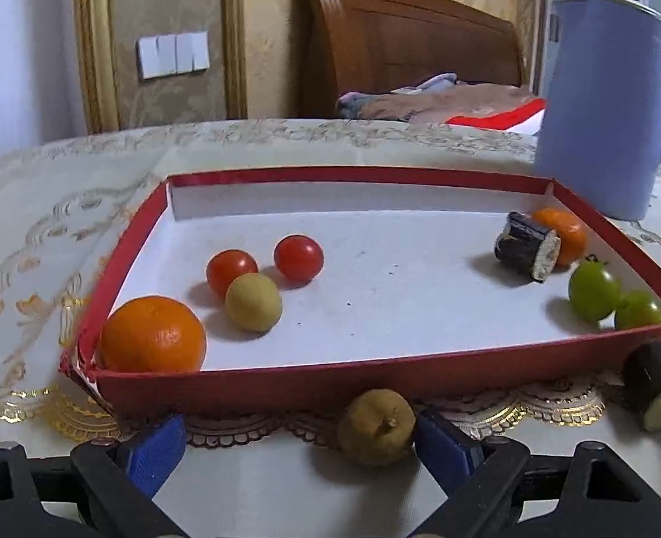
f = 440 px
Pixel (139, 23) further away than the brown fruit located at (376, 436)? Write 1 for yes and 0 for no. 1
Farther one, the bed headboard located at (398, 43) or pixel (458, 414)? The bed headboard located at (398, 43) is the more distant one.
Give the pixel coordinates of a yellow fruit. (253, 302)
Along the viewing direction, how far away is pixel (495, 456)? Approximately 8.7 centimetres.
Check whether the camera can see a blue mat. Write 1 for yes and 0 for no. 0
